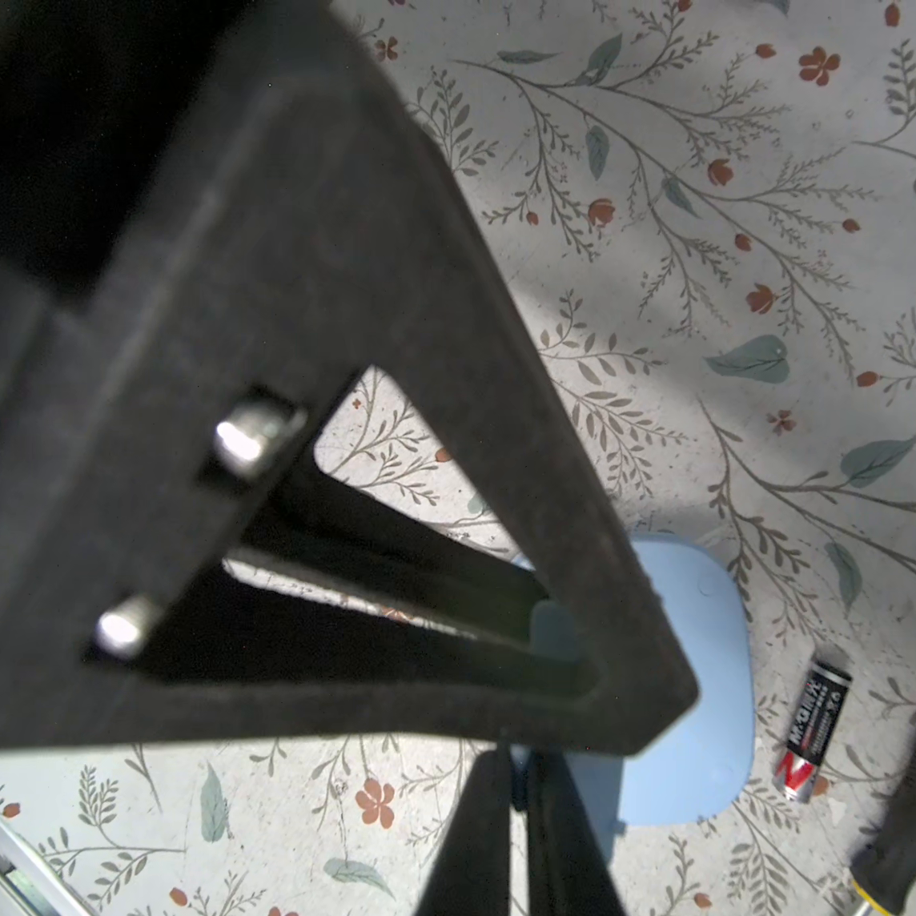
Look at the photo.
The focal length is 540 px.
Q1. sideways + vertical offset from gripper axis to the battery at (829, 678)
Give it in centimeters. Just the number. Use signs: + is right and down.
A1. [11.3, 6.7]

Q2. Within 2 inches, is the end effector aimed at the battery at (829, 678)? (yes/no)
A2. No.

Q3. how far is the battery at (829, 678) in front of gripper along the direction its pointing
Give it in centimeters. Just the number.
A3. 8.6

